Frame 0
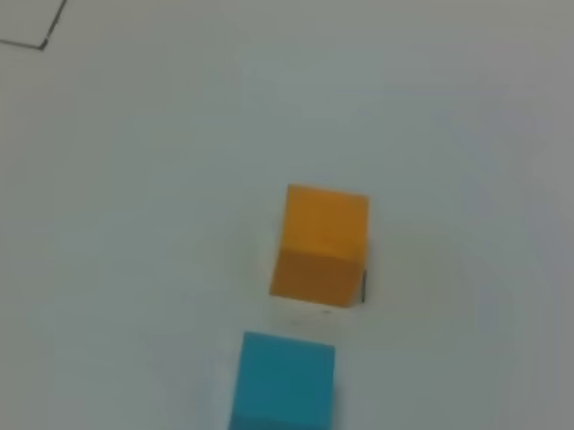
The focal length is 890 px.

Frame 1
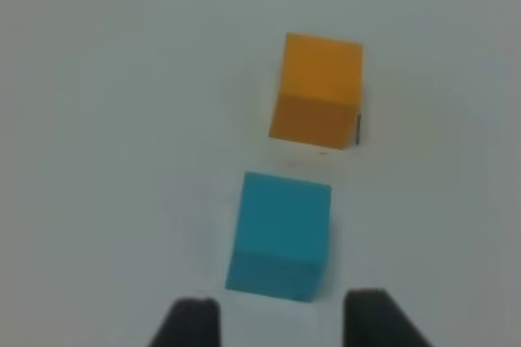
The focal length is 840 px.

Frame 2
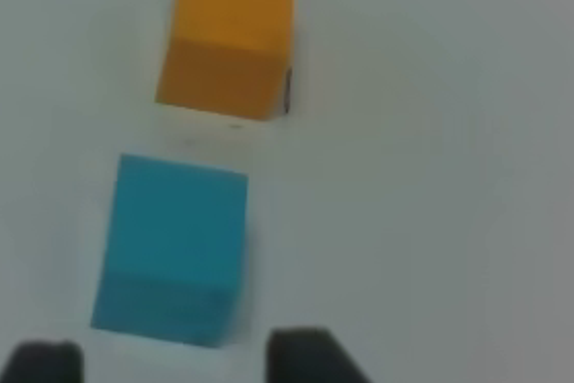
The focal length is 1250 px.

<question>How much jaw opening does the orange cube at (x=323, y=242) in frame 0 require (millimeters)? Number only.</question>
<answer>40</answer>
